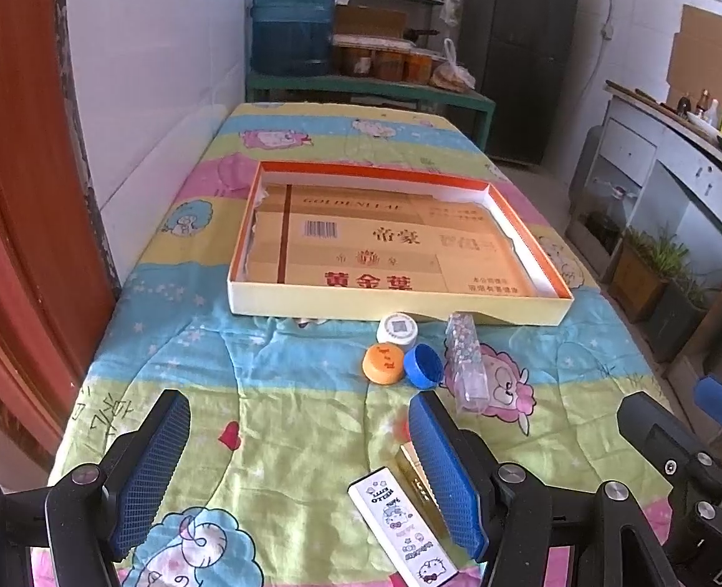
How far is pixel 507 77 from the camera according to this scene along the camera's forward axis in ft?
6.142

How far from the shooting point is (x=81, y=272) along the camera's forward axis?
0.722 feet

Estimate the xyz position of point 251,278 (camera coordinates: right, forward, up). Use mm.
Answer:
(-92, 317, 13)

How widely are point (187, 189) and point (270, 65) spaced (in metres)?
0.818

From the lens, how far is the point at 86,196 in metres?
0.216

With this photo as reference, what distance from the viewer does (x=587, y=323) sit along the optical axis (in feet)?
1.137

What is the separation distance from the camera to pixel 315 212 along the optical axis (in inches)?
15.87

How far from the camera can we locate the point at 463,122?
2.268 metres

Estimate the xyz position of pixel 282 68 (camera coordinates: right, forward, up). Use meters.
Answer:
(-0.217, 1.012, 0.686)

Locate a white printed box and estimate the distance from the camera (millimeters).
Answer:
(403, 532), 177 millimeters

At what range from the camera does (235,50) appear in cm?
74.7

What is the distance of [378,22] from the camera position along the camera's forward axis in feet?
3.460

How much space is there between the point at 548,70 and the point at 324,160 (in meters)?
2.128

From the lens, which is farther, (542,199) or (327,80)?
(542,199)

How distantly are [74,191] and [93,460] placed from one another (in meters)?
0.179

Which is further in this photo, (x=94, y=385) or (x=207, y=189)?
(x=207, y=189)

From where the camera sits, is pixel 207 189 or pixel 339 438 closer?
pixel 339 438

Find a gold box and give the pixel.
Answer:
(414, 476)

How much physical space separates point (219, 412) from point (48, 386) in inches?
6.11
